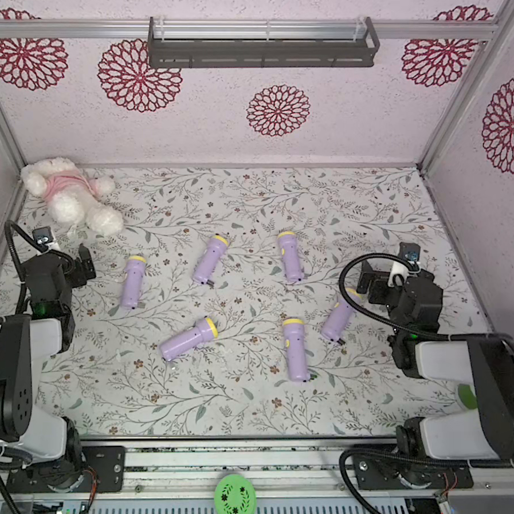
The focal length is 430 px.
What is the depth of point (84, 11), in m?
0.928
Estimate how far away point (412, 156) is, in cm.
127.1
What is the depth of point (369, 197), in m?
1.170
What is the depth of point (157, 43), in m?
0.943
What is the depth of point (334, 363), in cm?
87.7
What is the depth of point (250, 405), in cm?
82.9
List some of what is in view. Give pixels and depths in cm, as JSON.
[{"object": "green tape roll front", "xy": [234, 493], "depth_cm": 69.1}, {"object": "purple flashlight", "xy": [208, 330], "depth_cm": 88.6}, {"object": "purple flashlight", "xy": [287, 241], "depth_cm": 104.5}]
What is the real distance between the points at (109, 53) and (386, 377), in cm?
93.0
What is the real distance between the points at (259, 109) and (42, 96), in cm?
56.7
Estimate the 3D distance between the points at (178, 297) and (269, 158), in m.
0.519
